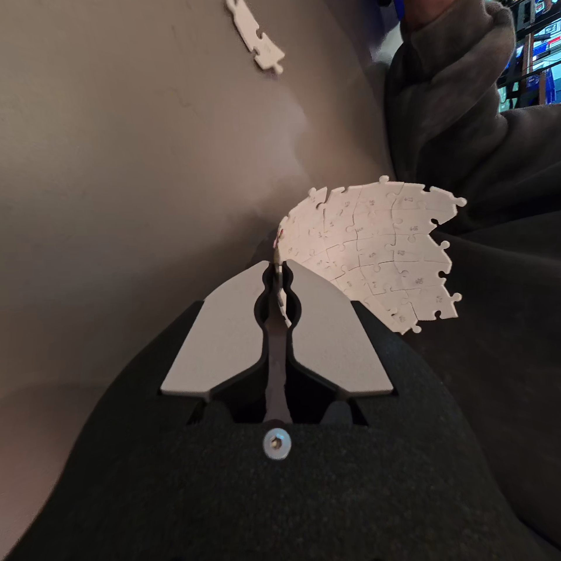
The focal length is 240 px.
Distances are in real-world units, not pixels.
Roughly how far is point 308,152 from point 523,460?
0.33 meters

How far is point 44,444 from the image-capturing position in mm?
92

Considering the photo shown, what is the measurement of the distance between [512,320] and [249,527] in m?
0.30

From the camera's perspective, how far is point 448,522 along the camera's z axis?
3.9 centimetres

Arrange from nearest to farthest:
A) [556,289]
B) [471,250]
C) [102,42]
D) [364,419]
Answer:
[364,419] < [102,42] < [556,289] < [471,250]

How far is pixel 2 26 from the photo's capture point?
83mm

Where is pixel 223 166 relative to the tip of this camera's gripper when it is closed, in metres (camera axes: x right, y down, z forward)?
(-0.033, -0.060, 0.001)

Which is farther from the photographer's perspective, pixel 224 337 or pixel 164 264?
pixel 164 264

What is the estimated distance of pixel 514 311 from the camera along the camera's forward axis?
0.23 m

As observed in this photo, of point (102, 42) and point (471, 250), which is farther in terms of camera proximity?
point (471, 250)

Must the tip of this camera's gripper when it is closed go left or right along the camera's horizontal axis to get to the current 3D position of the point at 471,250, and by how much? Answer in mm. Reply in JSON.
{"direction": "right", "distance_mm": 221}

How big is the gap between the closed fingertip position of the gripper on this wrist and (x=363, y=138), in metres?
0.21

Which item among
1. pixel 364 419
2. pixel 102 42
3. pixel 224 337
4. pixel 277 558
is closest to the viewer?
pixel 277 558

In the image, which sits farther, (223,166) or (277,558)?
(223,166)

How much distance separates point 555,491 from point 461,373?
0.10 meters

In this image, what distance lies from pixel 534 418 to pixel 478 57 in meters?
0.35

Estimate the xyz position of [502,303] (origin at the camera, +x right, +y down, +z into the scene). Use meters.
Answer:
(0.226, 0.023, 0.240)

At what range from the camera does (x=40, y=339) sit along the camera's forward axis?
0.298 ft

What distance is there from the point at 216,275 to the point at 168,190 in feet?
0.17

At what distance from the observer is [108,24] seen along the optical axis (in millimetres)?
104

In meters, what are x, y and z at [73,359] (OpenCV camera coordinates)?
(-0.086, 0.033, 0.097)

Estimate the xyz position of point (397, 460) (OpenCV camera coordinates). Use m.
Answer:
(0.023, 0.036, 0.047)

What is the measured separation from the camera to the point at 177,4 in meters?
0.12

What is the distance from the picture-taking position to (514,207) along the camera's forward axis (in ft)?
0.94

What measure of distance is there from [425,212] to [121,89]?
0.607ft

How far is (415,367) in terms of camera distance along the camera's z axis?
0.07 m

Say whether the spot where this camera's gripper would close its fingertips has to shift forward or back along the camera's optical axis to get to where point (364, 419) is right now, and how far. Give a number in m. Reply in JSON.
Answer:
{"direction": "back", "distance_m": 0.086}
